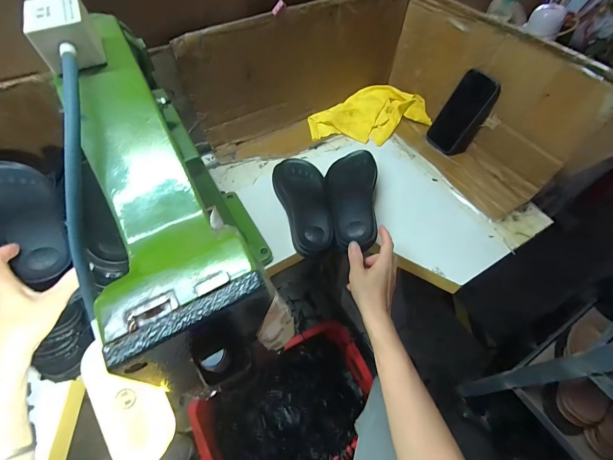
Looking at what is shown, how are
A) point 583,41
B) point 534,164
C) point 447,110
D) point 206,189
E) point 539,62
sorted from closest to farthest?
1. point 206,189
2. point 539,62
3. point 534,164
4. point 447,110
5. point 583,41

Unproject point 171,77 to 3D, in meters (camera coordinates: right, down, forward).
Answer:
(-0.252, -0.286, 0.557)

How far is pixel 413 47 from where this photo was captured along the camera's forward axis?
0.747m

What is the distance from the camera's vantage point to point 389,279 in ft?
1.435

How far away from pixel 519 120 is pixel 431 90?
0.232m

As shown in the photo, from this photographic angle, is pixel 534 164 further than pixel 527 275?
No

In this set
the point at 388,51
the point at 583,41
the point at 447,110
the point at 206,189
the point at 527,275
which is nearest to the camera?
the point at 206,189

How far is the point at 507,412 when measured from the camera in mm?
825

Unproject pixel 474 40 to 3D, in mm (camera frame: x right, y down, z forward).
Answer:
(351, -395, 622)

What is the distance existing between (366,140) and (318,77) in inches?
7.58

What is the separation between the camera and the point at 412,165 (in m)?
0.701

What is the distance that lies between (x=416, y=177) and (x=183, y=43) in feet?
1.771

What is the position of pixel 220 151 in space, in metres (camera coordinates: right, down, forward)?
(-0.204, -0.185, 0.706)

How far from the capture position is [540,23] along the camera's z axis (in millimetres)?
723

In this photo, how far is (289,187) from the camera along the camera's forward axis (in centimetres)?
60.3

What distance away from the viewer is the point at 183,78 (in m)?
0.572

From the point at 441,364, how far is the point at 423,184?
80.7 centimetres

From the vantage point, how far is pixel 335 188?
1.895ft

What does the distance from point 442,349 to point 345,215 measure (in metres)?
0.929

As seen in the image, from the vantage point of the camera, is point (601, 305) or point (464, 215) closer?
point (464, 215)

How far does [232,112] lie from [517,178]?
0.639 meters

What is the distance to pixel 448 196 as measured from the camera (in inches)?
25.53

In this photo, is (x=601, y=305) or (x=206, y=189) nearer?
(x=206, y=189)
